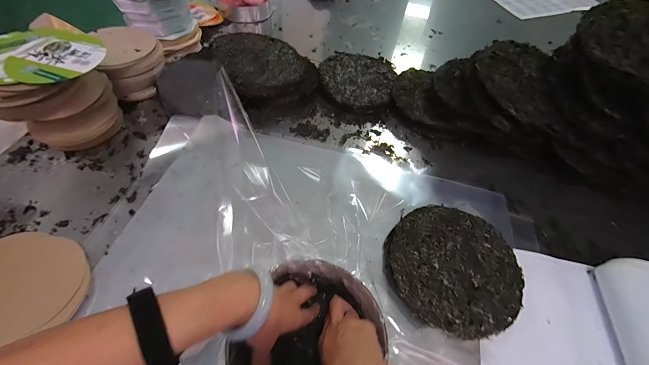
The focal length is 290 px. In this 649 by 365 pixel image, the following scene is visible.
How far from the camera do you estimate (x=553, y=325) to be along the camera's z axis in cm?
43.7

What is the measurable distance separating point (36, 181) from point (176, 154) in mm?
242

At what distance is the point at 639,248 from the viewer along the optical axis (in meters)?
0.55

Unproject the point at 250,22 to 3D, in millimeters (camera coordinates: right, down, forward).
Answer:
(-232, -505, 916)

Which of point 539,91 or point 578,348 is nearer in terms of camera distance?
point 578,348

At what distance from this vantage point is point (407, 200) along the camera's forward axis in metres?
0.56

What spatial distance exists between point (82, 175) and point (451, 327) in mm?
679

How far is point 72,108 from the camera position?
1.734 ft

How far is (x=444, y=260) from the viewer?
1.532ft

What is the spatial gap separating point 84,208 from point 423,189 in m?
0.61

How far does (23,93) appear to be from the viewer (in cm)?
45.1

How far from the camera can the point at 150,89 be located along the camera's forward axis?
67.2 centimetres

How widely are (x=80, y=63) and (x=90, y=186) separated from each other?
20.9 centimetres

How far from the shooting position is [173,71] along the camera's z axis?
2.208 feet

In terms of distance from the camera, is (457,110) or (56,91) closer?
(56,91)

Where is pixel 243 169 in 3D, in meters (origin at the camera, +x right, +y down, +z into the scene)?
(-0.162, -0.026, 0.584)

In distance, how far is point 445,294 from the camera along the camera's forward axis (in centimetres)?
43.6

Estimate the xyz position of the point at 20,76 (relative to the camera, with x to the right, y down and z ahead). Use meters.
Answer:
(-0.471, -0.165, 0.451)

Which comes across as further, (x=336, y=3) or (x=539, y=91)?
(x=336, y=3)

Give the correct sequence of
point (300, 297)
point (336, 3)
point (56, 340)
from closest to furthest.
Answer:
point (56, 340)
point (300, 297)
point (336, 3)

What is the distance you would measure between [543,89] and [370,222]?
1.339 feet

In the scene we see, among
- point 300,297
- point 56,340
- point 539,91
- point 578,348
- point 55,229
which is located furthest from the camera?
point 539,91

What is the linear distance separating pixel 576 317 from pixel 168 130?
30.63 inches
